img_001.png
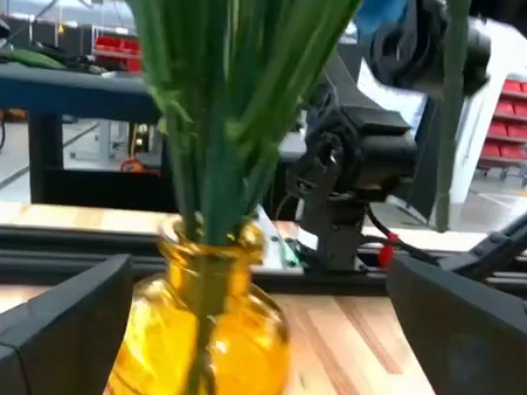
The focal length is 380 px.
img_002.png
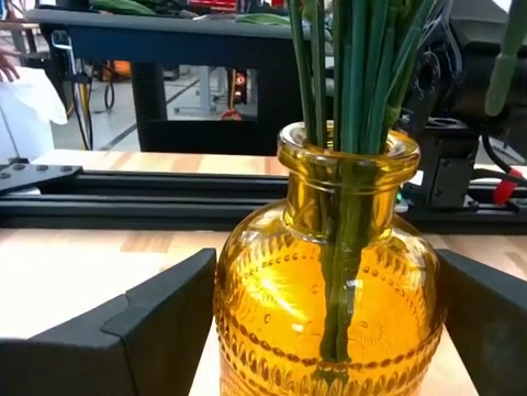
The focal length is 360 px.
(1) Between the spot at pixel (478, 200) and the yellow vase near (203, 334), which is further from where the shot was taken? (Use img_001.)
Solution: The spot at pixel (478, 200).
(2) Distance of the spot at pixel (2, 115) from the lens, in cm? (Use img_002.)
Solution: Around 245.5 cm.
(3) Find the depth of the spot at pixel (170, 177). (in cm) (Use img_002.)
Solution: Around 33.7 cm.
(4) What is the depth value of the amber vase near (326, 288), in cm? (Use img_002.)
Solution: Around 7.8 cm.
